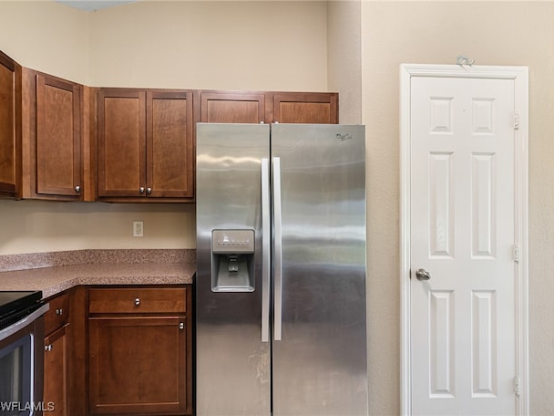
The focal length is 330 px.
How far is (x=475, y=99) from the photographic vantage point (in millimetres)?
1814

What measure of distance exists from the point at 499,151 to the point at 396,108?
623mm

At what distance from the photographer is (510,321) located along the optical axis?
1.81 m

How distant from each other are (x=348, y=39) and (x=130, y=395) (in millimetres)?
2506

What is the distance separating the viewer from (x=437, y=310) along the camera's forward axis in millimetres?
1802

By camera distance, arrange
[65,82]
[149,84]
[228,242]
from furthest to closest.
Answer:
1. [149,84]
2. [65,82]
3. [228,242]

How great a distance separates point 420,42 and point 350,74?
0.42 meters

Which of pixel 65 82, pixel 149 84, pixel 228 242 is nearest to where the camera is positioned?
pixel 228 242

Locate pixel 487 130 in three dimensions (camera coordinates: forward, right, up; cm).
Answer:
(181, 118, 44)

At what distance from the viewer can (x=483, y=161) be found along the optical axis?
71.2 inches

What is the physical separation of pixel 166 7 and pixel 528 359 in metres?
3.39

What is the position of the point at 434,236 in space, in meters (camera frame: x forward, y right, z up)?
(1.81, 0.88, -0.16)

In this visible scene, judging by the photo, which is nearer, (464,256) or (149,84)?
(464,256)

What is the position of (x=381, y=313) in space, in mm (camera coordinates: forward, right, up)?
(1825, 586, -591)

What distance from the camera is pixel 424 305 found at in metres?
1.80

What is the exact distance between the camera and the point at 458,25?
1.87m

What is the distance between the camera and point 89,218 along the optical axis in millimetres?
2503

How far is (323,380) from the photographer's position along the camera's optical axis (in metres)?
1.72

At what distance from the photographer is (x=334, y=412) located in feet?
5.63

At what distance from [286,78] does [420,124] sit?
1.23 meters

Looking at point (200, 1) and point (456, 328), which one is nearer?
point (456, 328)

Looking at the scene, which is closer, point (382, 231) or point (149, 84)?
point (382, 231)

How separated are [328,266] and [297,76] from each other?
165cm
